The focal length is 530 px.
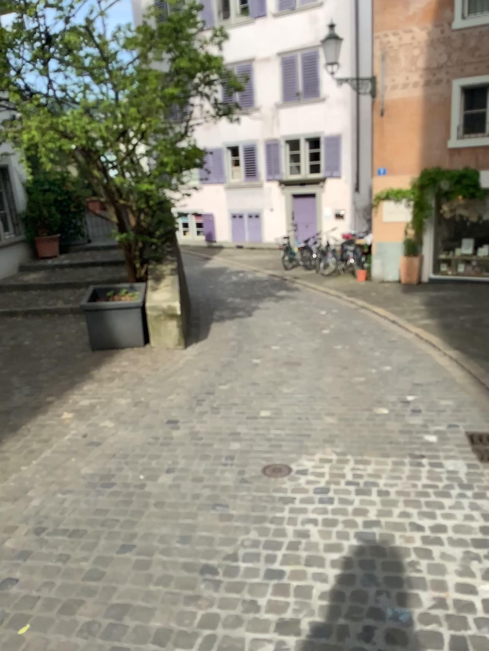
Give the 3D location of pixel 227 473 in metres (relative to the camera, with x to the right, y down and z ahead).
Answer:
(-0.10, 0.93, 3.21)

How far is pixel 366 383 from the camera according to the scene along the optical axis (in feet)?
15.7

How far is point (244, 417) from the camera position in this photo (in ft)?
13.5

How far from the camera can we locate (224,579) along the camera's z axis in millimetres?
2271

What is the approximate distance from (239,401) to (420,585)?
8.10ft

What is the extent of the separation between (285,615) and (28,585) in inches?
44.1

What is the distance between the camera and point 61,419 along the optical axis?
4.24m

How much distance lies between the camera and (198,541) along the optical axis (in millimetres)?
2541

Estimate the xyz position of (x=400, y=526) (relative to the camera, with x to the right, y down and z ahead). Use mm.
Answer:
(753, 1003, 2568)

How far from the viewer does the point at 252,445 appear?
3.60 metres

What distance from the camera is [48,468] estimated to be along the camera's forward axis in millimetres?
3418

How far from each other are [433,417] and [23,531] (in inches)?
111

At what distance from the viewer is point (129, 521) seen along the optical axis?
9.00 ft

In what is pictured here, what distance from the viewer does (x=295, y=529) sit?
2.60 m

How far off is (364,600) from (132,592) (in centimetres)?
95

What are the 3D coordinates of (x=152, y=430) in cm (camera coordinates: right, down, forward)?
(-67, 83, 394)

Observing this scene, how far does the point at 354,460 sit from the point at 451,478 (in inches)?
22.3
